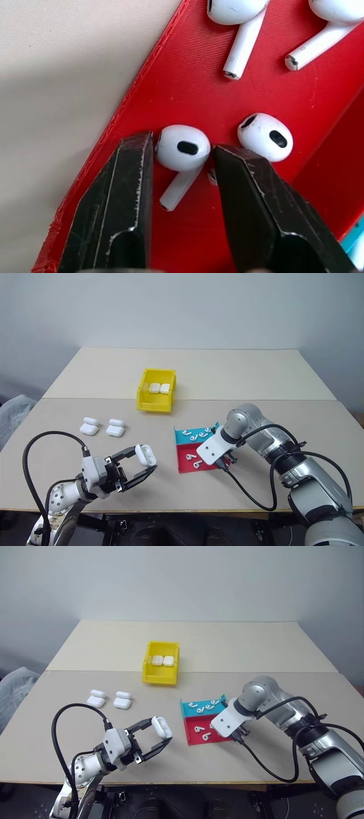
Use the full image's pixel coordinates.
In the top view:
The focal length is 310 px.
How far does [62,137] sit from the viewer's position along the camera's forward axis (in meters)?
0.098

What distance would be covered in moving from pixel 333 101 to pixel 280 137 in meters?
0.027

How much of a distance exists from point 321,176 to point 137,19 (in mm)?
80

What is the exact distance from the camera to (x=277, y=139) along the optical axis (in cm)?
9.9

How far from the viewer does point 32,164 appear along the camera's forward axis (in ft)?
0.325

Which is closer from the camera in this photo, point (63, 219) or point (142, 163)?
point (142, 163)

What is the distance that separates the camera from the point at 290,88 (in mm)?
106

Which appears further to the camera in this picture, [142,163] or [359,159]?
[359,159]

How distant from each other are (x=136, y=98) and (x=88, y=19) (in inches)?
1.10

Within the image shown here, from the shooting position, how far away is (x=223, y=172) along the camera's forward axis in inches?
3.67

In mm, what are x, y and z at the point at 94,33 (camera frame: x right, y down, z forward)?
(-27, -31, 92)

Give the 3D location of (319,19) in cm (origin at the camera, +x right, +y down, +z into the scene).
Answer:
(4.4, -3.8, 10.1)

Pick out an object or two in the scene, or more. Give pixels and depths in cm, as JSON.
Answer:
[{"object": "red tray", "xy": [150, 93], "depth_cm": 9.9}, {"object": "earbud", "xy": [275, 137], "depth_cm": 9.9}]

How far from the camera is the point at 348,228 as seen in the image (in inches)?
3.60

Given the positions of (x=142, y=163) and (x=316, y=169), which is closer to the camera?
(x=142, y=163)

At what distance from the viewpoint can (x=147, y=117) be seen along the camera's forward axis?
0.330 ft

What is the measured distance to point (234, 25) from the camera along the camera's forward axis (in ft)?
0.316
